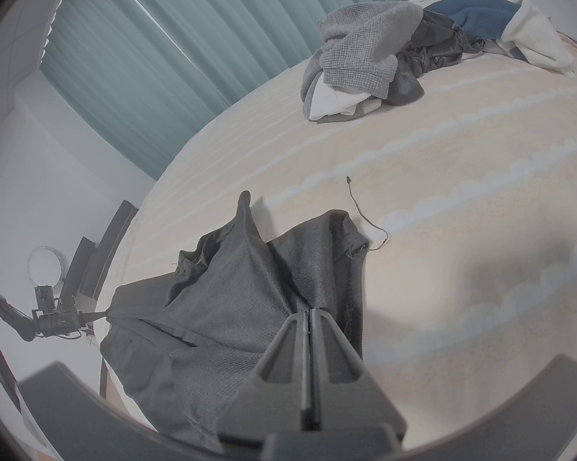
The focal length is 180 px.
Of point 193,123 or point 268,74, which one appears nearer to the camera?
point 268,74

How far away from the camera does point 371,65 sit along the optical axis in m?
0.135

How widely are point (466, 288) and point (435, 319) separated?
0.080 feet

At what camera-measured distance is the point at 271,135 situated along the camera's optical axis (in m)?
0.313

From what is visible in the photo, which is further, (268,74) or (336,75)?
(268,74)

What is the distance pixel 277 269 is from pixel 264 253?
0.016 meters

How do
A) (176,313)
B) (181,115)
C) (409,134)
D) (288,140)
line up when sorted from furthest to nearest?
(181,115)
(288,140)
(176,313)
(409,134)

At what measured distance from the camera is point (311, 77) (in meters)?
0.254

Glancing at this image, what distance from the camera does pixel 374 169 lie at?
0.146 metres

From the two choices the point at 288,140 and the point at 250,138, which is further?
the point at 250,138

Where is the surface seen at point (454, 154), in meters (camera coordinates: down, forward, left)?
(-0.060, 0.105, -0.134)

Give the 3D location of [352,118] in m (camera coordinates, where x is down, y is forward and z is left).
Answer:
(-0.146, 0.202, -0.081)

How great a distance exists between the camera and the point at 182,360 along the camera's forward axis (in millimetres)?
141

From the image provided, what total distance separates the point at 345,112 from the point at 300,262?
20.0cm

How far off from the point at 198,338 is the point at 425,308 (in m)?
0.186

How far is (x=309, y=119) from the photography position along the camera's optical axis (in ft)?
0.826

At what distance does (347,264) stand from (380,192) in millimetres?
64

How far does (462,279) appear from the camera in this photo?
0.243ft

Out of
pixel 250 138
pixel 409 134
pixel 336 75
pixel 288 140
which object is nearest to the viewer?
pixel 409 134

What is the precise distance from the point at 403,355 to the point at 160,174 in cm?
267.1

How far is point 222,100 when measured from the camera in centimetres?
125.4

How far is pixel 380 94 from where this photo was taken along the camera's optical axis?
0.506ft

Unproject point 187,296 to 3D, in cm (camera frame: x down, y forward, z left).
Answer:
(7.8, 19.6, 12.0)
